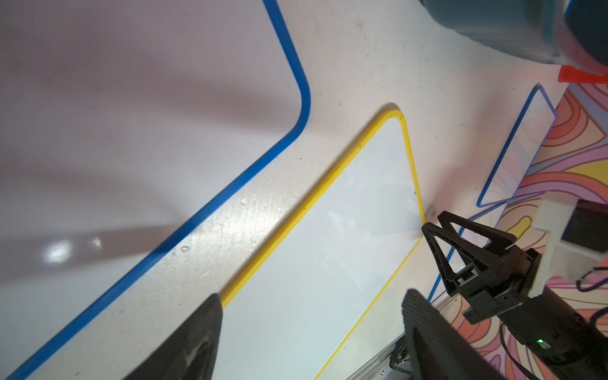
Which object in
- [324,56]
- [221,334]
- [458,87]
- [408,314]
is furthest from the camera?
[458,87]

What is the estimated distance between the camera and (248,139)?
0.354 ft

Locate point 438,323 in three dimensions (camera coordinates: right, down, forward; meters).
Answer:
(0.047, 0.044, 0.074)

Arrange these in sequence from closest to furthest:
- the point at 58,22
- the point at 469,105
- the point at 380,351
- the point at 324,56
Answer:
the point at 58,22 → the point at 324,56 → the point at 469,105 → the point at 380,351

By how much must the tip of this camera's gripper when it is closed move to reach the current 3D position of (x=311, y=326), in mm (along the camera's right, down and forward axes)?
(7, 83, 123)

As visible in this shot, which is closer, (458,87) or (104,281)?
(104,281)

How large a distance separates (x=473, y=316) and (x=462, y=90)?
22.8cm

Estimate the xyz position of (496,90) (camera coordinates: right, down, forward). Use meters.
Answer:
(0.239, -0.112, 0.263)

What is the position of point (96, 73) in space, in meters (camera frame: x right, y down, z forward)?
(-0.069, -0.035, 0.071)

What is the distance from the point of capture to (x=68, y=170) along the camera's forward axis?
0.248 ft

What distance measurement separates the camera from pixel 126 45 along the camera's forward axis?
7.2 centimetres

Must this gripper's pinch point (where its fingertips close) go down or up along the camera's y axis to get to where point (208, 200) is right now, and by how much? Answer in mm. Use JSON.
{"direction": "up", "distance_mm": 44}

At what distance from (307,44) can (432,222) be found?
0.970 feet

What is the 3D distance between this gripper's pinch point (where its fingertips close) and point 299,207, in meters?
0.063

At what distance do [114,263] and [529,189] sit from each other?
84.2cm

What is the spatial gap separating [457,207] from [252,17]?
1.281 feet

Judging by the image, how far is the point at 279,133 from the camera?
116 mm

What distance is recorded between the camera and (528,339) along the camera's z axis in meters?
0.222

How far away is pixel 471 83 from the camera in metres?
0.219

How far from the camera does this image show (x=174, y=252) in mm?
108

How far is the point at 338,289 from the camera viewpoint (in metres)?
0.221

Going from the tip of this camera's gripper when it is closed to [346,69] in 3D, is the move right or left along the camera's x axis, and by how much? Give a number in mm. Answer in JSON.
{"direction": "right", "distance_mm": 25}

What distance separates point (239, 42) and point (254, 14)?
0.012m

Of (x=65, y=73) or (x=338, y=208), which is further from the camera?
(x=338, y=208)

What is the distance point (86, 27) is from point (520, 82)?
1.481 feet

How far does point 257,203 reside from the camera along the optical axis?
12.6 centimetres

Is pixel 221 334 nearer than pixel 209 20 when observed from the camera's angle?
No
